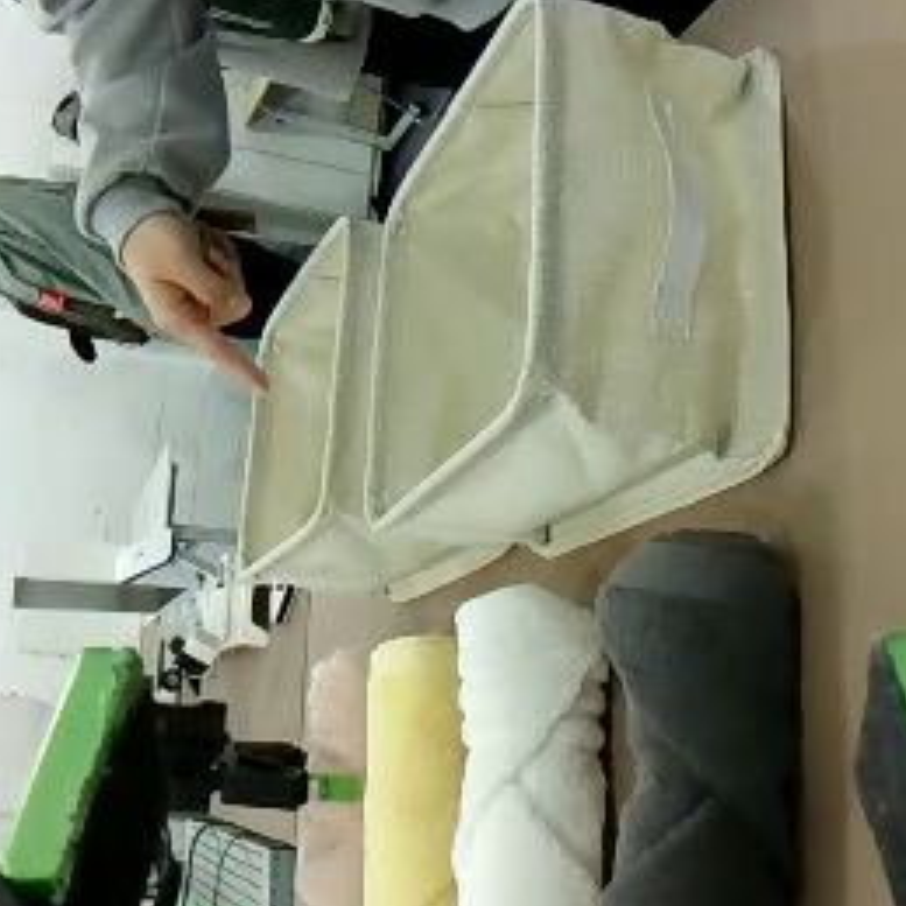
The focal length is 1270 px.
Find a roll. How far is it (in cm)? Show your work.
Location: (536, 788)
Endpoints: (463, 790), (603, 790)
Size in the image = 603 - 463 = 140 px
Physical size: about 7.2 cm
Depth = focal length * physical size / size in the image = 1270 * 7.2 / 140 = 65.3 cm
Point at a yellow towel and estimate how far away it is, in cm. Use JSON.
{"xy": [411, 799], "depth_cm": 78.6}
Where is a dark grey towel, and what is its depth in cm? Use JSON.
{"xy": [697, 613], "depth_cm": 50.7}
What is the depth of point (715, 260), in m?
0.58
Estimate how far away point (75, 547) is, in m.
5.38
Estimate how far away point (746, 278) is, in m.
0.58
